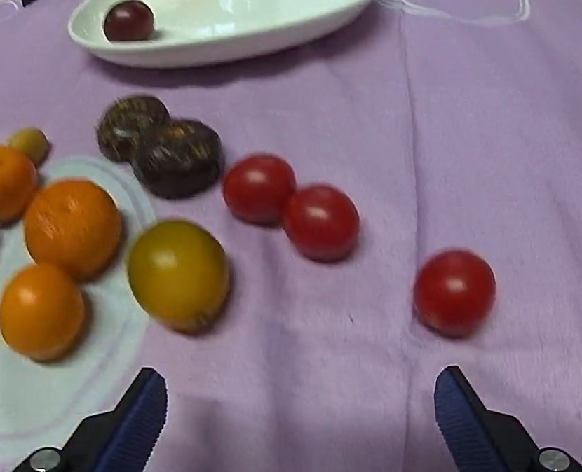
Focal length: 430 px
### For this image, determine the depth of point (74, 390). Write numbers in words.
Six inches.

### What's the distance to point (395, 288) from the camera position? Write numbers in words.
Six inches.

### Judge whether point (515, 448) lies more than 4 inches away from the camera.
No.

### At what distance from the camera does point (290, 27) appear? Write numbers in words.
Nine inches.

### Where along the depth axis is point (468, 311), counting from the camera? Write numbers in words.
Five inches.

